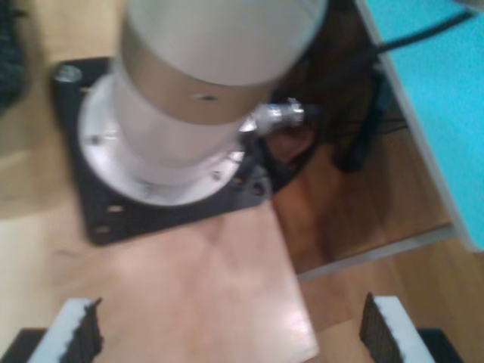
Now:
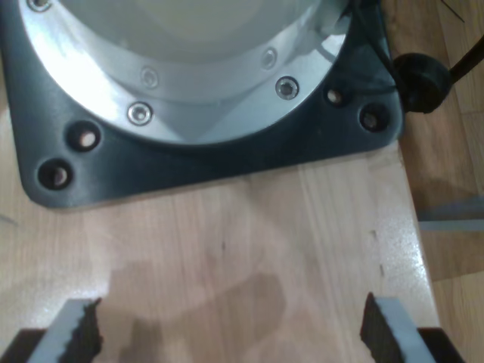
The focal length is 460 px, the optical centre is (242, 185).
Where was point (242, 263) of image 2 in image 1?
[199, 268]
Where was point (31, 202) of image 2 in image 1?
[86, 243]
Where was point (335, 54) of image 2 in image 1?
[237, 160]
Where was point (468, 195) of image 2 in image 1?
[327, 260]
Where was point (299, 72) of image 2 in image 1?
[226, 168]
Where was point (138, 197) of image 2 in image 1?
[142, 237]
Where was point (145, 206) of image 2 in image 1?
[146, 241]
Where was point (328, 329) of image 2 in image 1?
[246, 298]
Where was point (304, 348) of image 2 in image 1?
[235, 309]
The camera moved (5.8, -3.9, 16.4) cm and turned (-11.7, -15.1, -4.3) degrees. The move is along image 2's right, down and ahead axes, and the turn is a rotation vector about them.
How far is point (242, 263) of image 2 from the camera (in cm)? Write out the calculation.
In image 1: (199, 268)
Lens distortion: small
With the camera's turn undone = (199, 268) rotated by (11.7, 15.1, 4.3) degrees = (319, 174)
Disparity in y = 174 - 263 = -89 px
Pixels from centre = 174 - 185 = -11 px
Depth = (focal length × move down - pixels from centre × move ahead) / disparity = (460 × (-3.9) - (-11) × 16.4) / (-89) = (-1794 - (-180.4)) / (-89) = -1613.6 / (-89) = 18.1 cm
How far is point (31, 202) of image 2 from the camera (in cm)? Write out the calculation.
In image 1: (86, 243)
Lens distortion: small
With the camera's turn undone = (86, 243) rotated by (11.7, 15.1, 4.3) degrees = (213, 141)
Disparity in x = 213 - 31 = 182 px
Pixels from centre = 213 - 242 = -29 px
Depth = (focal length × move right - pixels from centre × move ahead) / disparity = (460 × 5.8 - (-29) × 16.4) / 182 = (2668 - (-475.6)) / 182 = 3143.6 / 182 = 17.3 cm
